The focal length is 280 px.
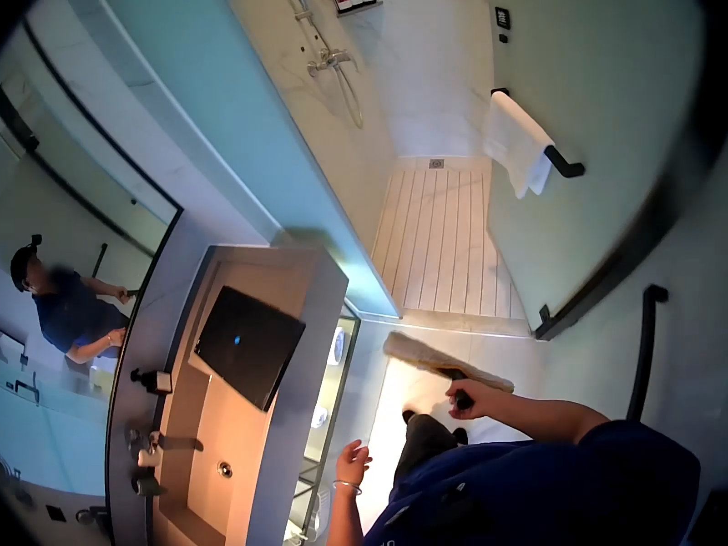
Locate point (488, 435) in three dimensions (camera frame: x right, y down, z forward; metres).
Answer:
(0.551, 0.723, 1.004)

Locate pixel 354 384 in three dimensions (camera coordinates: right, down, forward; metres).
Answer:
(-0.048, 0.553, 1.311)

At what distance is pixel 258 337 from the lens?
0.65 m

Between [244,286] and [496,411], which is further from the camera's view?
[244,286]

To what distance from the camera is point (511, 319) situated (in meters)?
1.24

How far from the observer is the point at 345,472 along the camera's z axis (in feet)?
1.46

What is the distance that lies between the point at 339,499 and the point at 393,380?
2.981 feet

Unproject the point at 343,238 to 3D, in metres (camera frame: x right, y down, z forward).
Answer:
(-0.057, -0.097, 0.787)

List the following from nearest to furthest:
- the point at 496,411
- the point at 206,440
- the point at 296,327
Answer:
the point at 496,411 < the point at 296,327 < the point at 206,440

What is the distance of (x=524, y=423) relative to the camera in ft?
1.17

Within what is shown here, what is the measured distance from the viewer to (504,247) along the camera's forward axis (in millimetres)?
1374

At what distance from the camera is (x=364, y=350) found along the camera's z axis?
4.476ft

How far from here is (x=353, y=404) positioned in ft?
4.17

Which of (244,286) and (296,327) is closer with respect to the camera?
(296,327)

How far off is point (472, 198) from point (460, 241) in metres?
0.33

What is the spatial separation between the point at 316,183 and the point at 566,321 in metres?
1.05

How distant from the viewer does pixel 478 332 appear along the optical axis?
4.117ft

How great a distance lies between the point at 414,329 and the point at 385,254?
47.8 cm

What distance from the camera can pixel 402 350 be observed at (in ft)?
2.00

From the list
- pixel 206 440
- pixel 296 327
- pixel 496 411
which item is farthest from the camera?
pixel 206 440

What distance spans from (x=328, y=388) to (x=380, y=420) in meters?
0.36

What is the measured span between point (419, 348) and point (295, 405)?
337 millimetres
